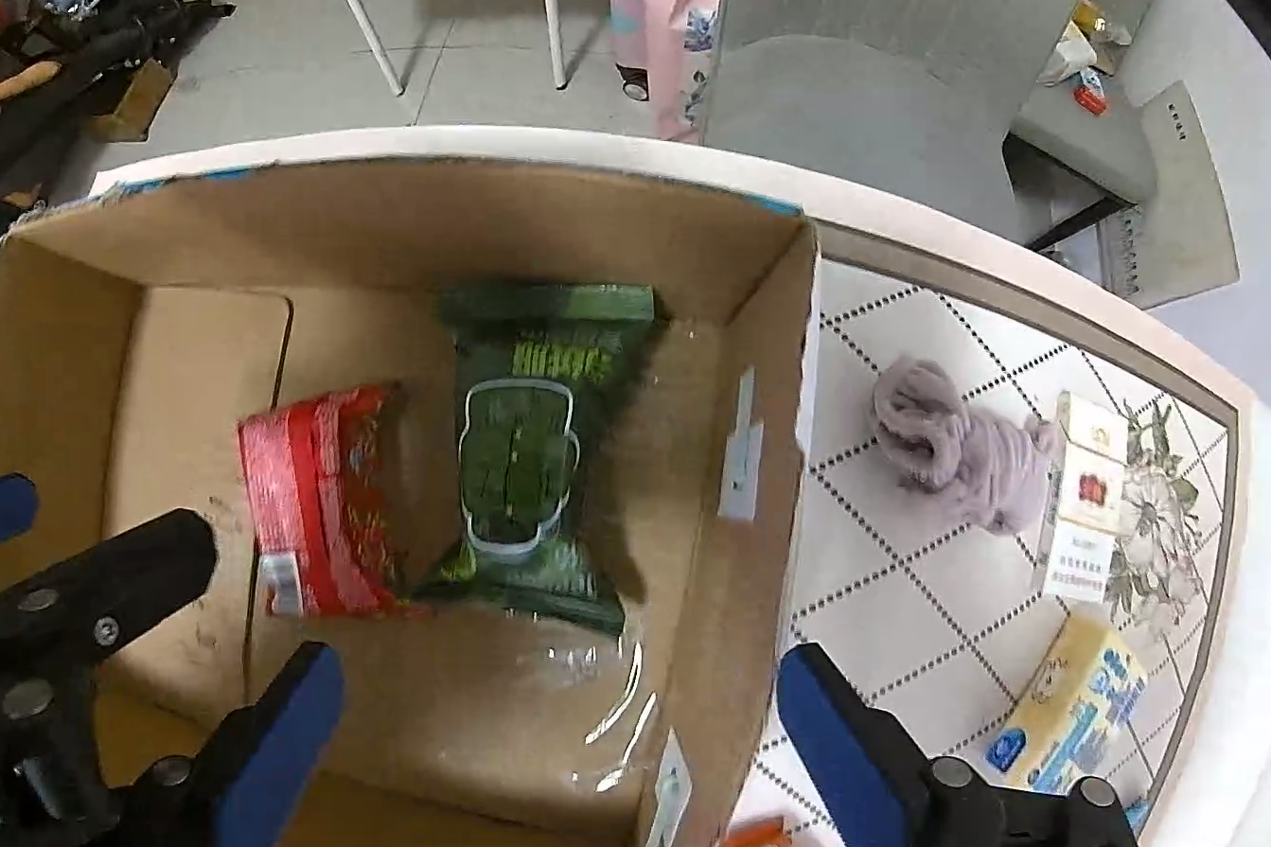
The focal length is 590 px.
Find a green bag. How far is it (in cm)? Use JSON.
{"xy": [549, 360], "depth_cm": 19.8}
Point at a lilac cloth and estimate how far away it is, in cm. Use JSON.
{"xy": [985, 467], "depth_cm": 18.4}
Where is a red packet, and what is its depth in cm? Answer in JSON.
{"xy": [312, 463], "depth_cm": 22.1}
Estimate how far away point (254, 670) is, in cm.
25.7
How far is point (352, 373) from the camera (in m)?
0.249
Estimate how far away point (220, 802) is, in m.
0.065
